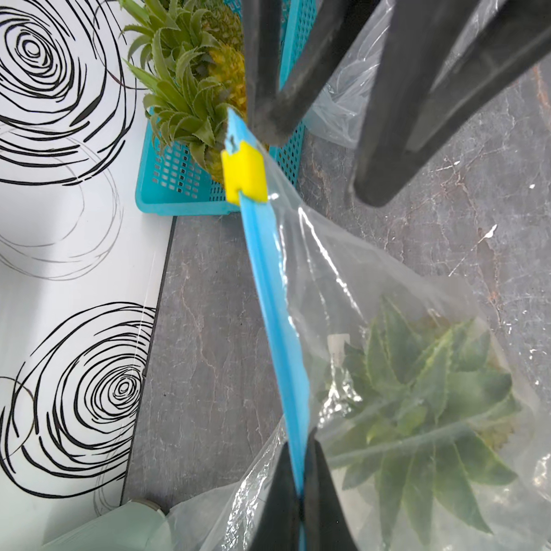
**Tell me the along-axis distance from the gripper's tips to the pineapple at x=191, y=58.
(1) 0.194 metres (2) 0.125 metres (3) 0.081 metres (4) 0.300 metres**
4

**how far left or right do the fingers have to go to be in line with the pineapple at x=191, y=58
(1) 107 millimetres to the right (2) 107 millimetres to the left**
2

